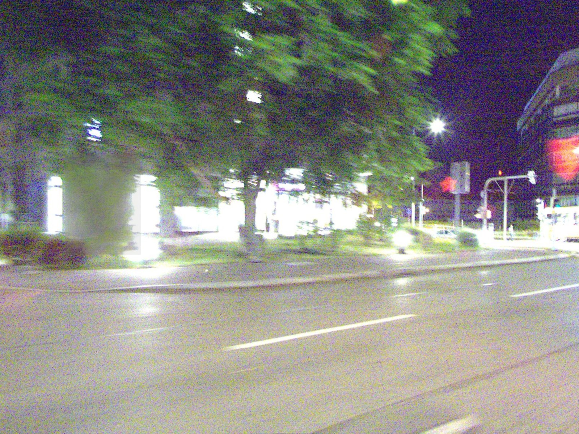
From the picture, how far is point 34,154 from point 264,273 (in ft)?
75.4

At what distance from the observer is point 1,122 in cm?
2704

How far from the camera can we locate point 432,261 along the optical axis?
1109 centimetres

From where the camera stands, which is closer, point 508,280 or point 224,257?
point 508,280

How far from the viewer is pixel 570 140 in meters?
61.3

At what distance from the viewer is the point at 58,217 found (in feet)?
70.3

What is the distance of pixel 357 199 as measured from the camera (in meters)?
14.5

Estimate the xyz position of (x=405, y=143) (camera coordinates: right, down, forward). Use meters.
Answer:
(3.62, -2.21, 11.17)

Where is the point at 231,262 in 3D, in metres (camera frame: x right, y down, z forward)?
(-1.52, 1.14, 9.20)

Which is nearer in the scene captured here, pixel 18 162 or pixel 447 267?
pixel 447 267

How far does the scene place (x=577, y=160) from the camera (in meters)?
61.1

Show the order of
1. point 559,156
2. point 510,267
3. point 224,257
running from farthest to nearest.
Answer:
1. point 559,156
2. point 510,267
3. point 224,257

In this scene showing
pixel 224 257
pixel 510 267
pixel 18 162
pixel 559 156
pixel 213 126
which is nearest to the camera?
pixel 213 126

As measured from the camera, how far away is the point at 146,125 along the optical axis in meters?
8.43

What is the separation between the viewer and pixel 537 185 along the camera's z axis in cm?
6873

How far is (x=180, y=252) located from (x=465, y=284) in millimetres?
8882

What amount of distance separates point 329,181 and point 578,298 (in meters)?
6.99

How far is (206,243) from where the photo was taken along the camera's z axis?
49.8ft

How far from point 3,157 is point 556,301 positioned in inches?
1329

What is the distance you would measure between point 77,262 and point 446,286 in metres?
9.82

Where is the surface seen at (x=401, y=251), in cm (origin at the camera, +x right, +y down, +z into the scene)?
(400, 119, 1274)

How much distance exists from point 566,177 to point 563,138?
6.57m

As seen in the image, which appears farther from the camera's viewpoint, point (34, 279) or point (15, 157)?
point (15, 157)
